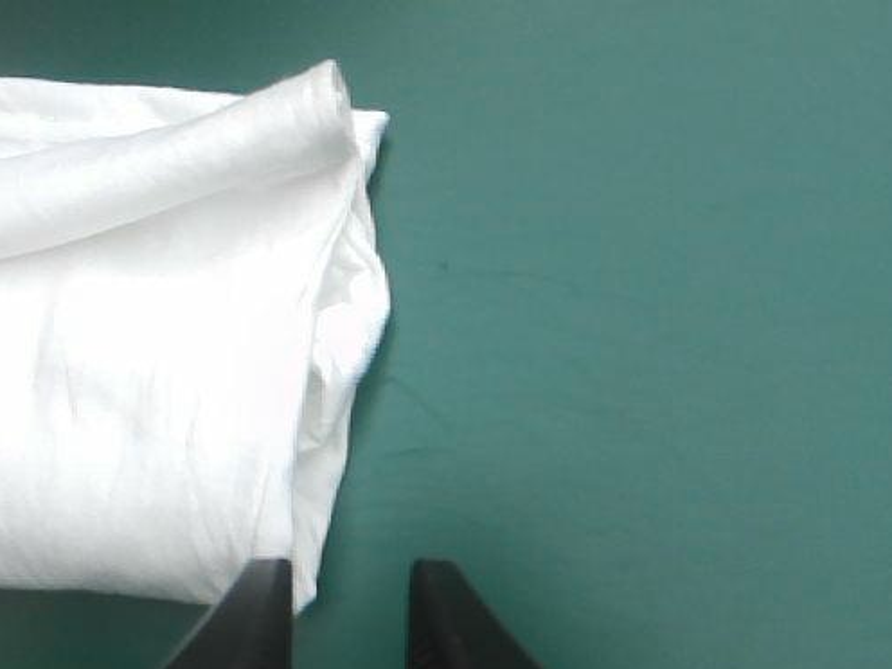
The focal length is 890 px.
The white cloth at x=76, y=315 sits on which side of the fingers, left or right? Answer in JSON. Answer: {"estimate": "left"}
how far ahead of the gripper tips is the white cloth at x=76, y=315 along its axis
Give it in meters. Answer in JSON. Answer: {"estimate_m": 0.149}
